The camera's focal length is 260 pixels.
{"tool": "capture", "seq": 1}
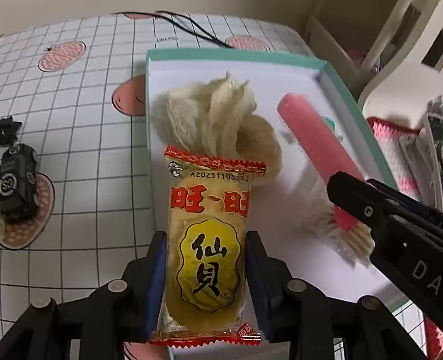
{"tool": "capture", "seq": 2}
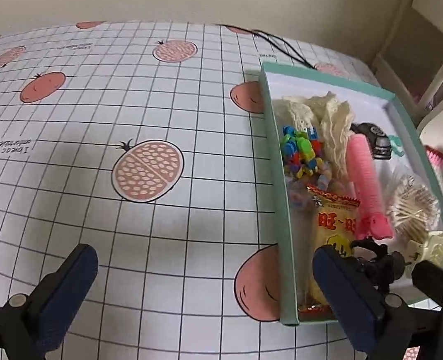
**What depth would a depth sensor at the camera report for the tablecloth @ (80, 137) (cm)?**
The tablecloth @ (80, 137) lies at roughly 23.1cm from the camera.

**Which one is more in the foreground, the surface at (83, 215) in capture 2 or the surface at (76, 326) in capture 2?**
When the surface at (83, 215) in capture 2 and the surface at (76, 326) in capture 2 are compared by distance to the camera, the closer is the surface at (76, 326) in capture 2.

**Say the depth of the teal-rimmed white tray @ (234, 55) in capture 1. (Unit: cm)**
The photo places the teal-rimmed white tray @ (234, 55) in capture 1 at a depth of 26.5cm.

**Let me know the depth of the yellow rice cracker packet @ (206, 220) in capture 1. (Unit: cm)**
The range from the camera to the yellow rice cracker packet @ (206, 220) in capture 1 is 11.3cm.

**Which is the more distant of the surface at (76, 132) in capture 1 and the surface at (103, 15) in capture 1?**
Of the two, the surface at (76, 132) in capture 1 and the surface at (103, 15) in capture 1, the farther is the surface at (103, 15) in capture 1.

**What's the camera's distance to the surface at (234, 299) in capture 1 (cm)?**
Along the camera's viewing axis, the surface at (234, 299) in capture 1 is 10.4cm out.

